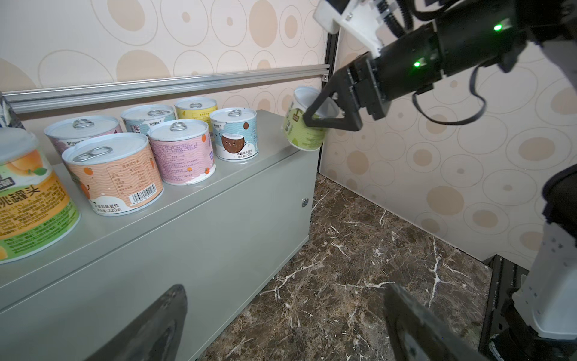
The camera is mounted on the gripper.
pixel x=48, y=62 depth: 35 cm
pixel x=383, y=326-pixel x=483, y=131 closer to camera: pixel x=383, y=326
pixel x=450, y=341 depth from viewpoint: 6 cm
nearer item, pixel x=305, y=197 vs pixel x=448, y=120: pixel x=305, y=197
pixel x=305, y=197 to pixel x=483, y=131 dist: 54 cm
straight-line distance pixel x=419, y=232 to pixel x=383, y=326: 37 cm
d(pixel x=448, y=120, pixel x=450, y=341): 75 cm
